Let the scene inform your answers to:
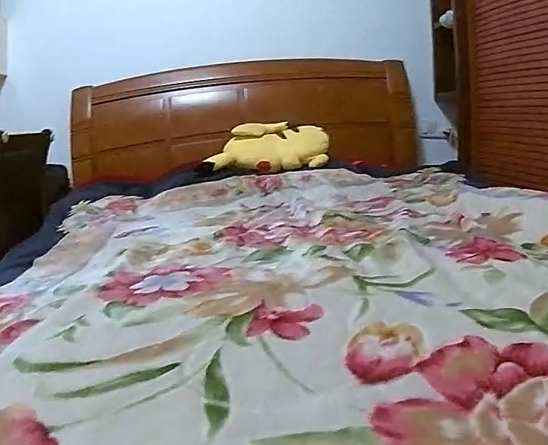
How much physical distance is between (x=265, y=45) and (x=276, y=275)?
146.5 cm

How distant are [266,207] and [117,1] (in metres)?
1.268

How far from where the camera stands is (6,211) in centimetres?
119.1

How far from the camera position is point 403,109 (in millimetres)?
1902

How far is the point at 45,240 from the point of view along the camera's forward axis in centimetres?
117.5

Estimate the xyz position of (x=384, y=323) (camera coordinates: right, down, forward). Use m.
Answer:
(0.117, 0.107, 0.478)

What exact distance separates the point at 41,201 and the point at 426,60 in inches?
64.85

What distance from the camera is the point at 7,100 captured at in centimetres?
178.8

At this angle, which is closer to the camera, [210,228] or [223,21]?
[210,228]

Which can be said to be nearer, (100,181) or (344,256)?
(344,256)

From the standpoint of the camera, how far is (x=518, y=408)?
0.970ft

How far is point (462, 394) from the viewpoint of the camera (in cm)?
32.9

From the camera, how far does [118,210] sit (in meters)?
1.438

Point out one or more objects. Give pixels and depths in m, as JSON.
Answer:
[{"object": "floral blanket", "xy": [315, 304], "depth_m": 0.544}]

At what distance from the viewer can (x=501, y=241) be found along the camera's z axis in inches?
29.57

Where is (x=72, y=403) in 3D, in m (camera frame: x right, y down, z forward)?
(-0.185, 0.150, 0.369)

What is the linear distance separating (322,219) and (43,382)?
2.388 feet
